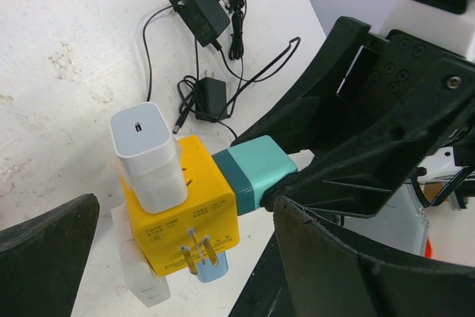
Input: Please indicate whether the robot's gripper is to the left or right of the white charger at (146, 154) in the image.
Output: right
Input: Is the lateral offset of the yellow cube at (194, 205) from the gripper's approach axis at most 1 in? Yes or no?
Output: yes
Input: From the camera's view, does the gripper sit left or right of the light blue plug at (211, 268)?
Output: left
Input: To reach the white charger at (146, 154), which is stationary, would the light blue plug at (211, 268) move closer to the camera or farther from the camera?
Output: closer
